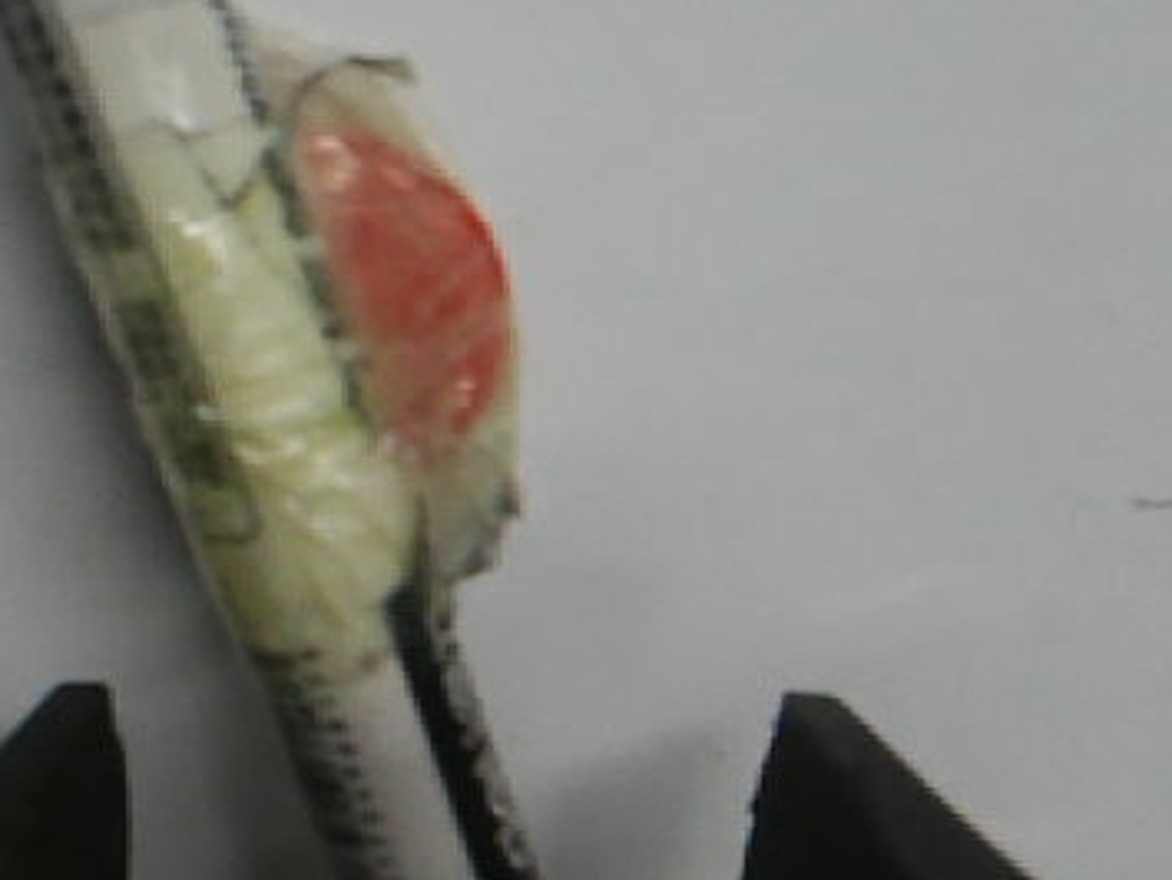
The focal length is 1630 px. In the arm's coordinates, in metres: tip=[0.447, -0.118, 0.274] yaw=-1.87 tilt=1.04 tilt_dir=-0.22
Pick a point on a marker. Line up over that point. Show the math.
Marker: pixel (296, 282)
Going straight down, the gripper lands at: (436, 804)
Error right in the image ≈ -0.006 m
Error up in the image ≈ 0.021 m
Image right, in the arm's axes = (cos(yaw), sin(yaw)) = (cos(-1.87), sin(-1.87)) = (-0.295, -0.956)
Image up, in the arm's axes = (-sin(yaw), cos(yaw)) = (0.956, -0.295)
Move = error right × image right + error up × image up = -0.006 × (-0.295, -0.956) + 0.021 × (0.956, -0.295) = (0.022, 0.000) m
Goal = tip + move = (0.447, -0.118) + (0.022, 0.000) = (0.469, -0.118) m
Distance to move = √(0.022² + 0.000²) = 0.022 m
Lined up before moving (within 0.02 m)? 0.022 ≥ 0.02, so no
